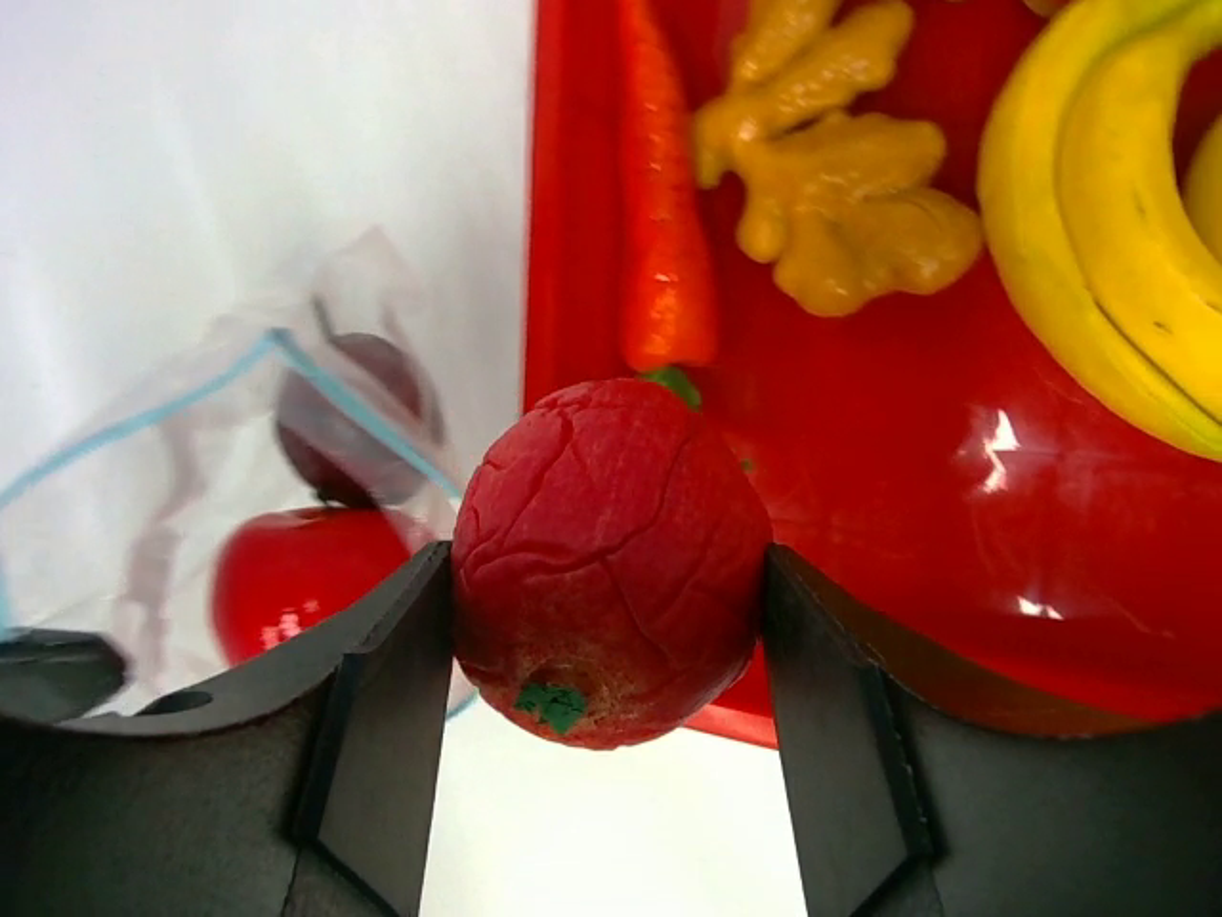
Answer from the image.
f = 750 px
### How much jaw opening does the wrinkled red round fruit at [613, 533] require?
5.3 cm

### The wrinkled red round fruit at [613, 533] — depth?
11.8 cm

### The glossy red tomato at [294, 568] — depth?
23.9 cm

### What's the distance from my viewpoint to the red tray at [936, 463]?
28.9 cm

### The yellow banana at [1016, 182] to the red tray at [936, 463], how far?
10.9 cm

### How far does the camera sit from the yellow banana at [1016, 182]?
21.9 cm

